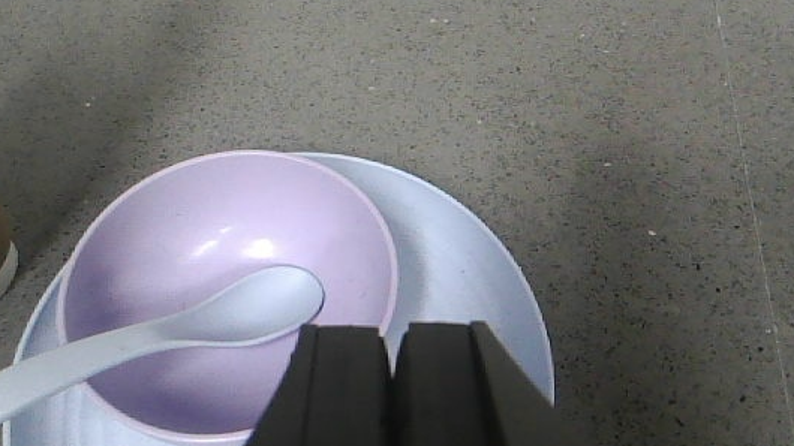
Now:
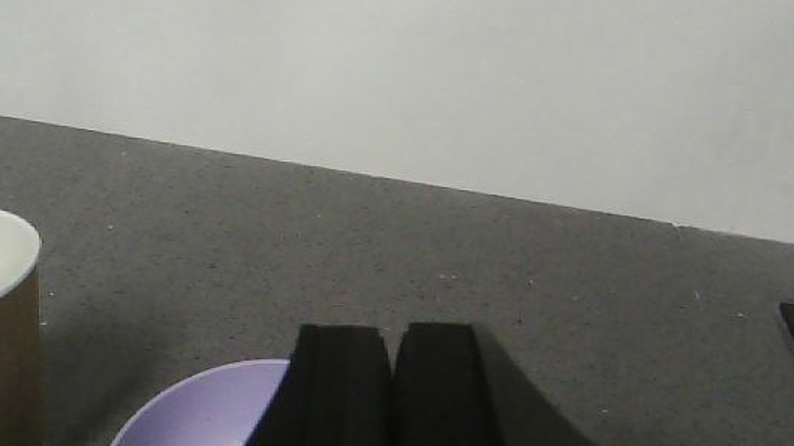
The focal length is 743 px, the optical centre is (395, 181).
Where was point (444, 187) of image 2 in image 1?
out of view
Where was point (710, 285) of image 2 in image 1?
[736, 7]
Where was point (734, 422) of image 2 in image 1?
[746, 168]
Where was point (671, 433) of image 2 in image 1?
[677, 184]
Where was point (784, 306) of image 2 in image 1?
out of view
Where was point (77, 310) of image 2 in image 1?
[28, 88]
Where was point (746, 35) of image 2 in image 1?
out of view
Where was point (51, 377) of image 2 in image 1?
[12, 168]
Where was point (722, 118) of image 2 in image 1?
out of view
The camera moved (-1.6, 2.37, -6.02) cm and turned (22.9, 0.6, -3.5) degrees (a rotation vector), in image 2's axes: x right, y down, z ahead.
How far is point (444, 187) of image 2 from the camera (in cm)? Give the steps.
In image 1: out of view, so can't triangulate
Depth by eye: about 68.7 cm
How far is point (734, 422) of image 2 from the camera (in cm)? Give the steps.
In image 1: (746, 168)
Lens distortion: small
Without the rotation = (746, 168) rotated by (-22.9, -0.6, 3.5) degrees = (756, 503)
Shift in y = 503 - 422 = 81 px
Pixels from centre = 503 - 181 = 322 px
Depth = (focal length * move down - pixels from centre * move ahead) / shift = (743 * 2.37 - 322 * (-6.02)) / 81 = (1760.91 - (-1938.44)) / 81 = 3699.35 / 81 = 45.7 cm
